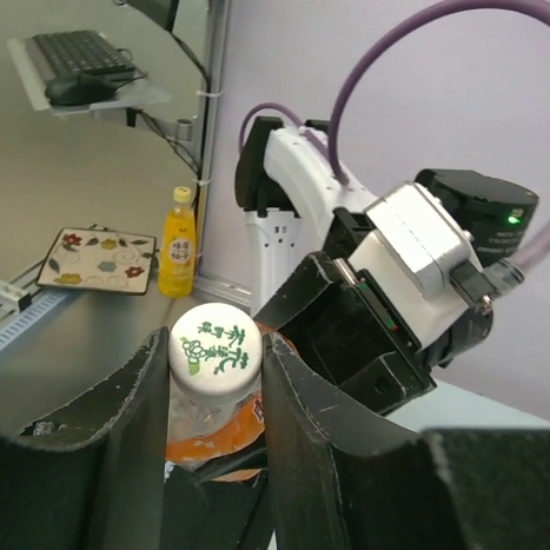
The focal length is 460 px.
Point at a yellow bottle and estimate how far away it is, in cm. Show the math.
Position in the image: (178, 242)
Edges: (163, 241), (196, 243)
Size in pixels = sqrt((196 - 163)**2 + (243 - 241)**2) = 33 px
True size ~ 6.0 cm
Depth = focal length * true size / size in pixels = 460 * 6.0 / 33 = 83.6 cm
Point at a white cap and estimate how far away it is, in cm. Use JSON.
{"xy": [214, 340], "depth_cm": 12.8}
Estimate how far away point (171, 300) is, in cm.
90.6
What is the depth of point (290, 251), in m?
0.593
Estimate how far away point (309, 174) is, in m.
0.430
